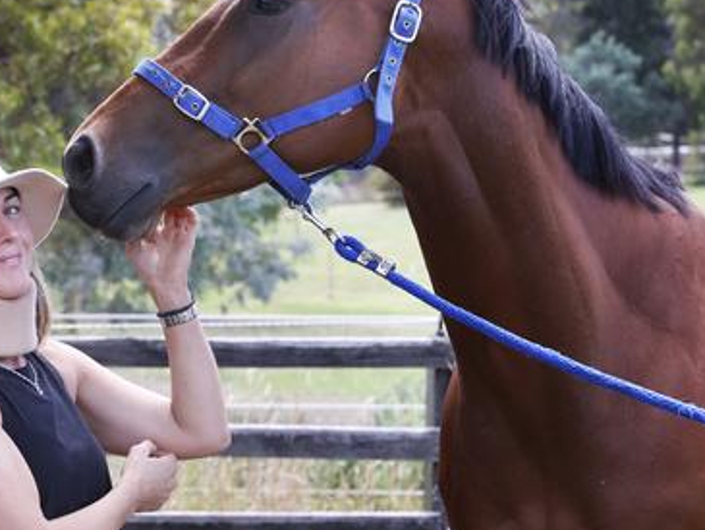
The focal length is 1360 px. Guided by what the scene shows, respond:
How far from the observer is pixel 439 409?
5028 mm

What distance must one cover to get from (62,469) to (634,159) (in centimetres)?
140

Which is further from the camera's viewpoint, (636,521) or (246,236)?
(246,236)

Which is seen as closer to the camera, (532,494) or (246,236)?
(532,494)

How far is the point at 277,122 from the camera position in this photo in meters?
2.45

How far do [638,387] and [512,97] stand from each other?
1.94 feet

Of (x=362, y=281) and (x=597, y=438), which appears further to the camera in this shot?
(x=362, y=281)

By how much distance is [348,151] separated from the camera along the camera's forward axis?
8.23 ft

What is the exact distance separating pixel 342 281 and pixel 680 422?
25.6m

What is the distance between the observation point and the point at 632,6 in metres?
41.6

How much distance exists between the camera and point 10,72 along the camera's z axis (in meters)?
8.88

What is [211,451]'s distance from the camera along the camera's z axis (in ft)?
8.58

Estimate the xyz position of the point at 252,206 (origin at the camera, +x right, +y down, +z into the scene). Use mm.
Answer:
(-900, -528, 12153)

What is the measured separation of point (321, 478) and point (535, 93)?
431 cm

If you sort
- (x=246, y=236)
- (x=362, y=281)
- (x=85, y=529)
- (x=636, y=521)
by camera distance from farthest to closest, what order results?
(x=362, y=281), (x=246, y=236), (x=636, y=521), (x=85, y=529)

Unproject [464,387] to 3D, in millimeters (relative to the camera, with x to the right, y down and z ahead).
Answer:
(231, 254, 2852)

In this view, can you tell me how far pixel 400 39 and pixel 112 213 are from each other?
615 millimetres

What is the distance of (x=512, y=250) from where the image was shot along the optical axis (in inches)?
104

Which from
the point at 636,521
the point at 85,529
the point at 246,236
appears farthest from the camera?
the point at 246,236

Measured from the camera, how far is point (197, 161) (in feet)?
8.01

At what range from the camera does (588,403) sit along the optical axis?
267cm

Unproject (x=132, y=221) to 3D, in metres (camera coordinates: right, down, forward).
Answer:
(-0.39, -0.08, 2.38)

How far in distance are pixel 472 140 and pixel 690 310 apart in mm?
594
